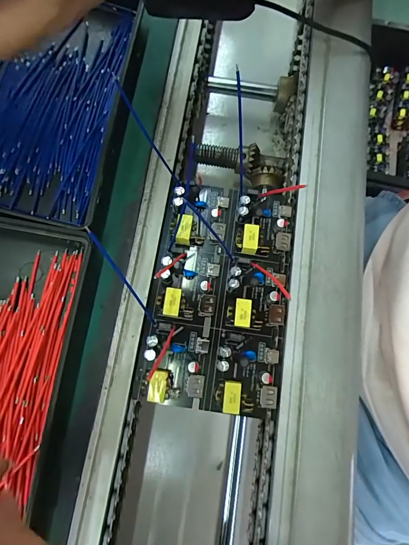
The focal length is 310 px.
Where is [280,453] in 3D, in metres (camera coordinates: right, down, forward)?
(0.046, 0.110, 0.190)

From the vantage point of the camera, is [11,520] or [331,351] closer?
[11,520]

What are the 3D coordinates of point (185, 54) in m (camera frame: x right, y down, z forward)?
(-0.015, -0.176, 0.253)

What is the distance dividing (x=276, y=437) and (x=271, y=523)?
1.78 inches

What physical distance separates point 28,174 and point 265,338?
187mm

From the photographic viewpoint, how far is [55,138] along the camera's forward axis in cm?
20.8

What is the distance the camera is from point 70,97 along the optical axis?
0.215m

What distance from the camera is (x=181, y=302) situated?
203 millimetres

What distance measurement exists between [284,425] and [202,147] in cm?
25.8

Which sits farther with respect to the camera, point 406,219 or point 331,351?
point 406,219

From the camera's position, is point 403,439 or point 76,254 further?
point 403,439

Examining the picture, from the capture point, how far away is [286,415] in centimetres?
19.4

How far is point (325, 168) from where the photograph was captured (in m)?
0.230

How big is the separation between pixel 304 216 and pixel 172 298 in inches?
4.42

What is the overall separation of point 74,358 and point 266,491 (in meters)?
0.141

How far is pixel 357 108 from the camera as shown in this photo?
248mm

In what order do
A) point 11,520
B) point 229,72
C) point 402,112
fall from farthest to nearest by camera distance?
point 402,112, point 229,72, point 11,520

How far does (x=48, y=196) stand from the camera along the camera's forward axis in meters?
0.203

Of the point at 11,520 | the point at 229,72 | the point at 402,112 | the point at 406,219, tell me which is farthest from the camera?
the point at 402,112

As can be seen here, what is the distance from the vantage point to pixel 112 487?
0.189m

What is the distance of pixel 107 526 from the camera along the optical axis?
0.605 ft

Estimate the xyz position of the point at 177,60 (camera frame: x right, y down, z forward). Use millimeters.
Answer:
(-21, -167, 246)

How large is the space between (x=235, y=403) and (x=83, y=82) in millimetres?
238
